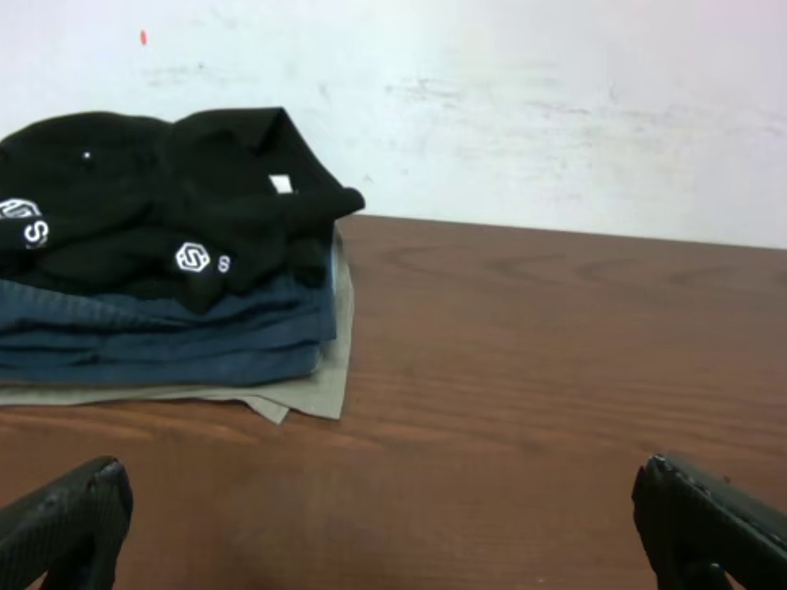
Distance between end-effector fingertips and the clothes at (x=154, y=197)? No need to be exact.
about 276mm

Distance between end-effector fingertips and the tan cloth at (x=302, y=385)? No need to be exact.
about 252mm

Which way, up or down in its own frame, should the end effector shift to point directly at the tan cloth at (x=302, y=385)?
down

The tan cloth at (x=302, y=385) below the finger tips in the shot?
no

